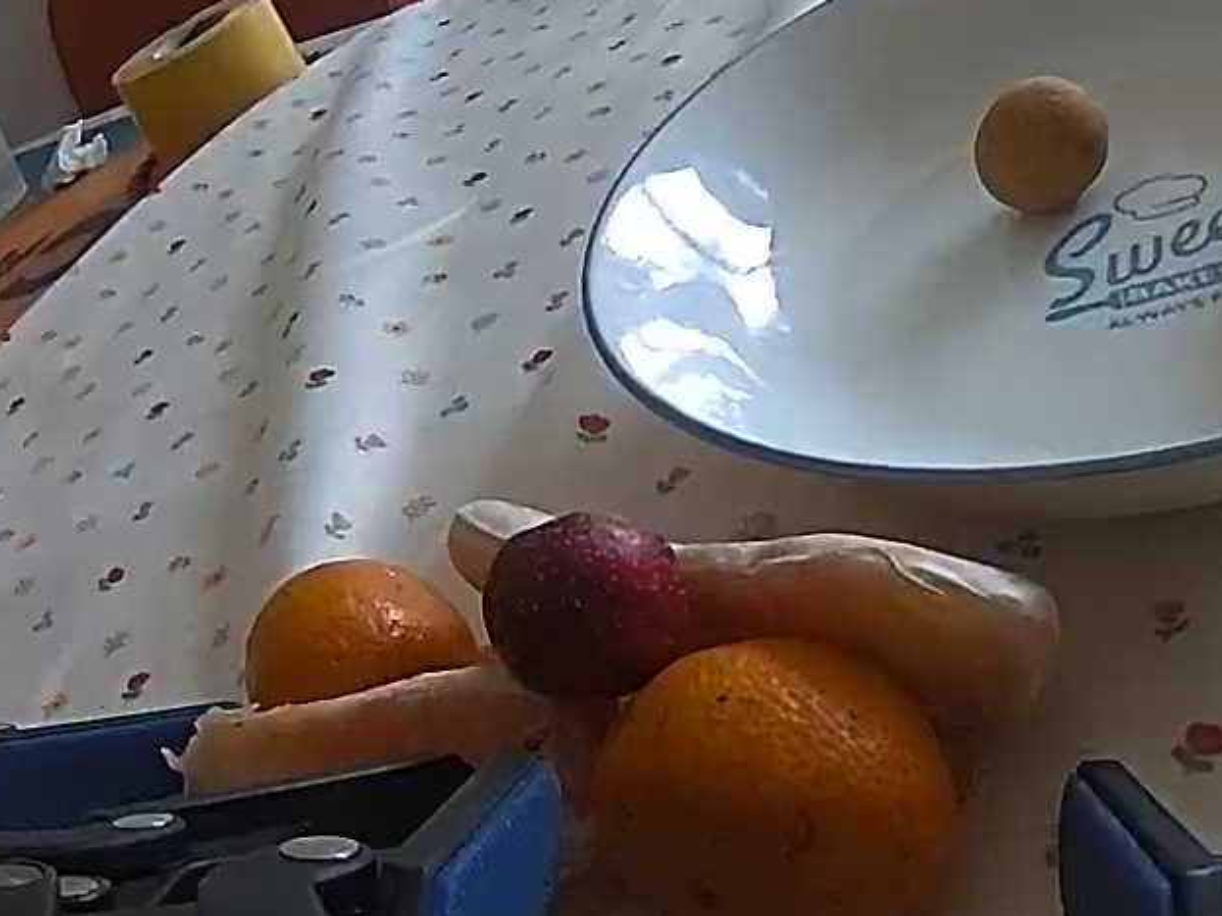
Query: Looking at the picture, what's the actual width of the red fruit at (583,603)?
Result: 0.026 meters
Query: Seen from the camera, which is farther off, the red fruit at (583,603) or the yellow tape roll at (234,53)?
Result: the yellow tape roll
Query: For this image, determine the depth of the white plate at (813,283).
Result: 0.292 meters
